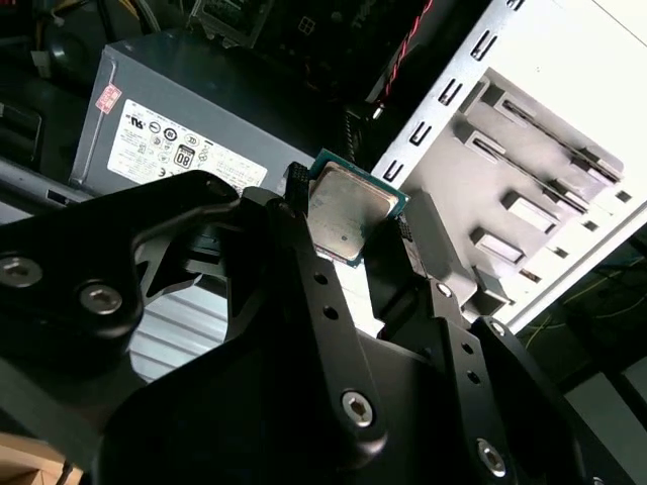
**Question:** what depth is the cpu at x=349, y=214 at
Answer in millimetres.
**Answer:** Roughly 148 mm.

**Question:** which is nearer, the surface at x=425, y=108 or the surface at x=141, y=159
**Answer:** The surface at x=425, y=108.

**Question:** What's the z-distance of the surface at x=393, y=466 from the camera? Answer in millimetres.
**Answer:** Roughly 64 mm.

**Question:** The surface at x=89, y=463 or the surface at x=327, y=267, farther from camera?
**Answer:** The surface at x=327, y=267.

**Question:** Q: distance between the surface at x=327, y=267 and the surface at x=141, y=159? Answer in millimetres.
**Answer:** Roughly 162 mm.

**Question:** What's the z-distance of the surface at x=315, y=136 from the camera? Answer in millimetres.
**Answer:** Roughly 243 mm.

